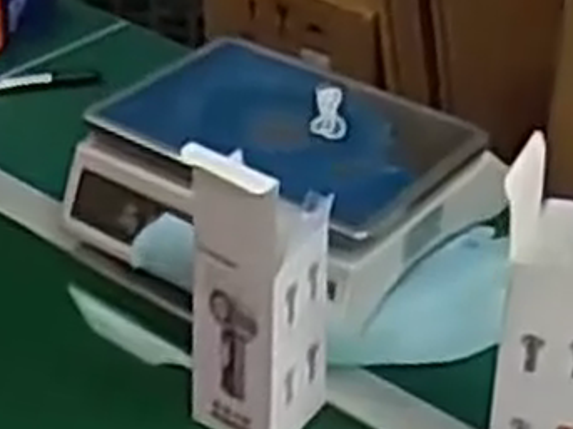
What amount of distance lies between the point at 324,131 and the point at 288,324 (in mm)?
232

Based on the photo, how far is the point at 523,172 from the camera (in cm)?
77.4

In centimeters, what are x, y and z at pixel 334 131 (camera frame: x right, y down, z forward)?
(3.9, -6.7, 103.4)

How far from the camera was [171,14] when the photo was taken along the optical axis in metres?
2.86

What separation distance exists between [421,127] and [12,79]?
1.535ft

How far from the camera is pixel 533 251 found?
76.9 centimetres

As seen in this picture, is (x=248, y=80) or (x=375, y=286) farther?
(x=248, y=80)

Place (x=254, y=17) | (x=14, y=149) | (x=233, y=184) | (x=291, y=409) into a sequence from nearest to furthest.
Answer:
(x=233, y=184)
(x=291, y=409)
(x=14, y=149)
(x=254, y=17)

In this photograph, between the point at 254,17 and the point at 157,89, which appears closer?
the point at 157,89

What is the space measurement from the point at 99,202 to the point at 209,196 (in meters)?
0.26

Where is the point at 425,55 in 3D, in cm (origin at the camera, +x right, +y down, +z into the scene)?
(21.3, -24.4, 197.4)

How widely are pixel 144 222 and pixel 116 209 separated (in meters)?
0.04

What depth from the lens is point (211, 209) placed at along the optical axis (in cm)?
81.3

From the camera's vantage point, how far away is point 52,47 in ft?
4.45

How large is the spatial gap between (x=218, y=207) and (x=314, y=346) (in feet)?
0.47

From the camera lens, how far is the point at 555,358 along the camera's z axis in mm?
799

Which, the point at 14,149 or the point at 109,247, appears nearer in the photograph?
the point at 109,247

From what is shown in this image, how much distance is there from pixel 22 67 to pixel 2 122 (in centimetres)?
6.3

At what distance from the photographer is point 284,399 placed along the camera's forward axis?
884 millimetres

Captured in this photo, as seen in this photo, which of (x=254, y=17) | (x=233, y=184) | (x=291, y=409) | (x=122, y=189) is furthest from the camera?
(x=254, y=17)

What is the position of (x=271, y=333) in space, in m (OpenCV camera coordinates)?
(-0.010, 0.077, 0.837)

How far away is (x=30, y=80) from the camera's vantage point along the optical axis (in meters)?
1.31

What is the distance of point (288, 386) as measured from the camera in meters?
0.88
